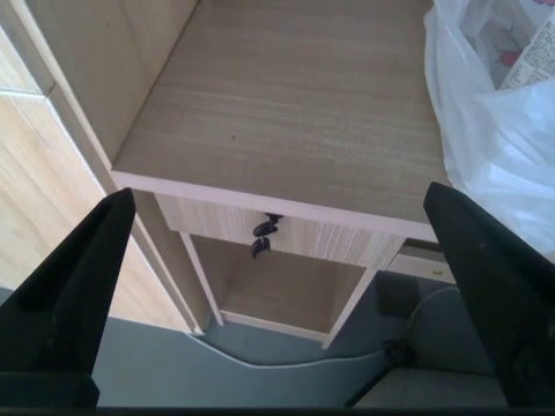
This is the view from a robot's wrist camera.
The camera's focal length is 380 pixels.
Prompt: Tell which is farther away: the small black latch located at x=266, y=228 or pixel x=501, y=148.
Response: the small black latch located at x=266, y=228

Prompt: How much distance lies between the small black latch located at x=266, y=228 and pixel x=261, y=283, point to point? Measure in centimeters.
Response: 55.7 cm

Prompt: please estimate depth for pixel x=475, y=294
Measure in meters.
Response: 0.107 m

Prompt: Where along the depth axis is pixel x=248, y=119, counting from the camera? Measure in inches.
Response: 16.4 in

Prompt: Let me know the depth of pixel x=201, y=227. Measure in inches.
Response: 18.9 in

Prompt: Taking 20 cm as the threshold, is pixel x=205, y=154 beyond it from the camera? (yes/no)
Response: yes

